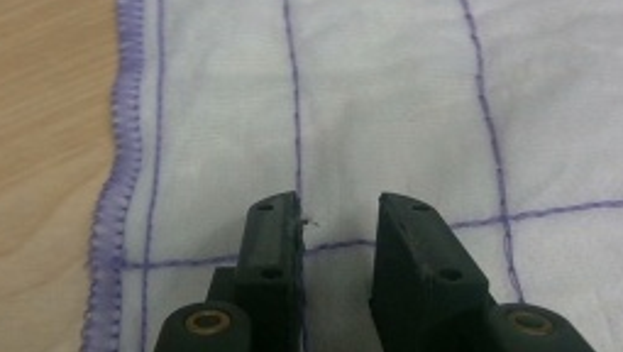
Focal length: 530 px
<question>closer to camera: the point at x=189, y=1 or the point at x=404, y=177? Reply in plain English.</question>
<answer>The nearer one is the point at x=404, y=177.</answer>
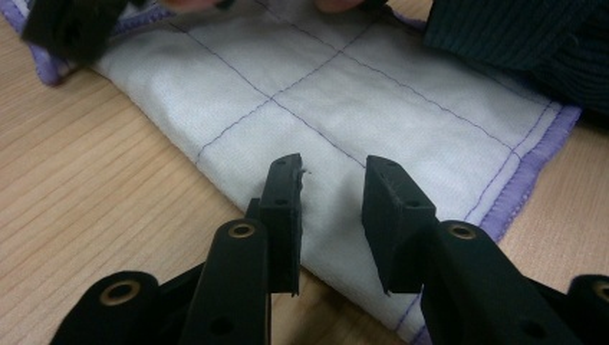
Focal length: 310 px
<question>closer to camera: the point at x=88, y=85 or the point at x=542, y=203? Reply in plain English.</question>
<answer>The nearer one is the point at x=542, y=203.</answer>
